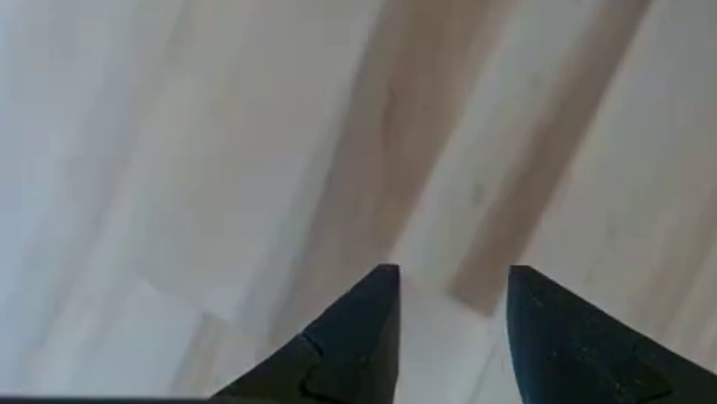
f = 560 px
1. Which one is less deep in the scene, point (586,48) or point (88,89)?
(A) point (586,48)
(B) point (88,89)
(A)
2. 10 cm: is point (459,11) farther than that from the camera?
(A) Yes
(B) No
(A)
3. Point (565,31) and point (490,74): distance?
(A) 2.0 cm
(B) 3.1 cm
(B)
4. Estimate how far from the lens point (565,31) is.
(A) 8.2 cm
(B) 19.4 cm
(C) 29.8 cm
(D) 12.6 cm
(B)
